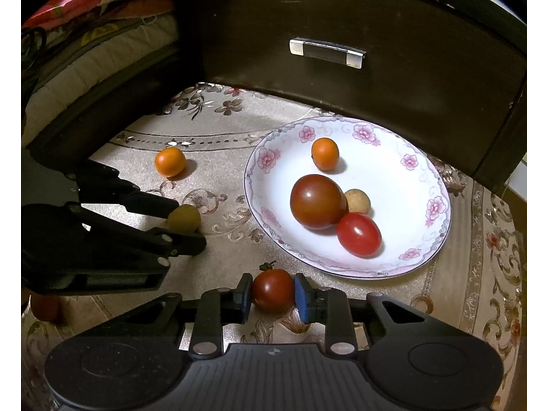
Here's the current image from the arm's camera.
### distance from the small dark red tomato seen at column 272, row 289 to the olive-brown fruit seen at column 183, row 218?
That's roughly 0.097 m.

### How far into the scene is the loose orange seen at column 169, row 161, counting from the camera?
I'd estimate 0.213 m.

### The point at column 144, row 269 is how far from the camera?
About 0.101 m.

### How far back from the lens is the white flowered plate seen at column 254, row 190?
About 0.184 m.

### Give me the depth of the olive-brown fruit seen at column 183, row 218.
Roughly 0.179 m.

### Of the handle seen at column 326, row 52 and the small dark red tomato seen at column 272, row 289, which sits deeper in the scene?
The handle is the more distant one.

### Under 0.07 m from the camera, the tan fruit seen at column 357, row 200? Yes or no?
No.

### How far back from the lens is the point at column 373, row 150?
Roughly 0.229 m.

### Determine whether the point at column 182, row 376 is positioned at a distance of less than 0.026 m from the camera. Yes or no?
No.

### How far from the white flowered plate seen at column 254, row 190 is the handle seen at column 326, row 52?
Straight line: 0.183 m.

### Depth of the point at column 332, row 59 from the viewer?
Looks like 0.212 m.

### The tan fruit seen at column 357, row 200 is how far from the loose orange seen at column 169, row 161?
0.180 m

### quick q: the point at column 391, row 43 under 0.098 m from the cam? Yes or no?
No.

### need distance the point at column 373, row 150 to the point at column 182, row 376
0.253 m

